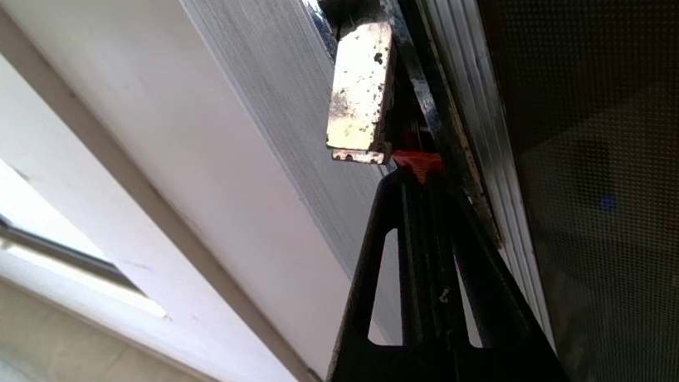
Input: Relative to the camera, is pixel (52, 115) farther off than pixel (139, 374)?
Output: No.
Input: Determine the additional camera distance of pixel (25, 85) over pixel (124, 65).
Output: 4.5 inches.
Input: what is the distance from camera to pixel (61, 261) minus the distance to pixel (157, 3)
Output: 55.9 inches.
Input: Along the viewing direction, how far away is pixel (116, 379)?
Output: 83.7 inches.
